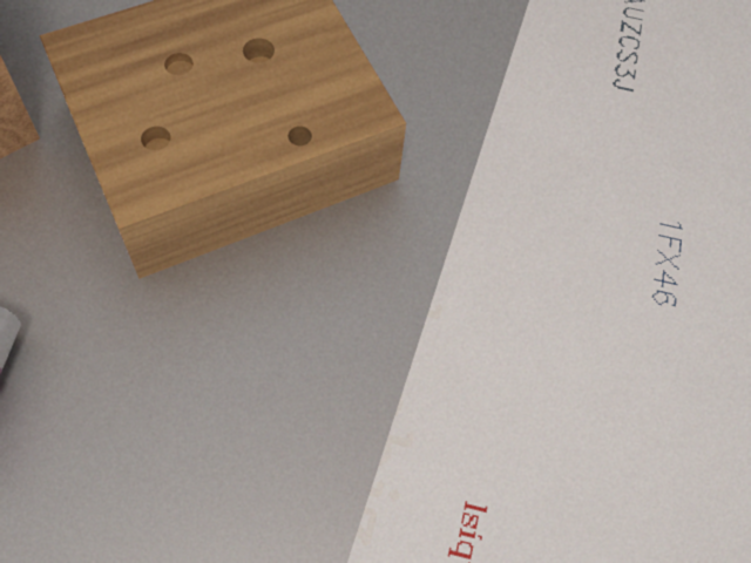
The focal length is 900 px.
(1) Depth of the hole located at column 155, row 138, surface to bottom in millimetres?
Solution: 7
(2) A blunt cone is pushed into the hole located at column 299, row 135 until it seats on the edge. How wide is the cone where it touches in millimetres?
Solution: 8
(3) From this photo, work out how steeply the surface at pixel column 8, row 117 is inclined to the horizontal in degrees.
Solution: 90
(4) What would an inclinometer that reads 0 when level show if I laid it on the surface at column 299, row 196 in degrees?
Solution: 90
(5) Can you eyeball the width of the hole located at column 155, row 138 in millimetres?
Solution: 10
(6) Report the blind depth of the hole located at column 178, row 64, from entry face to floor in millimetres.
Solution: 4
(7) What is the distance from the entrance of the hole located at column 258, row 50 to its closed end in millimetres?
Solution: 10
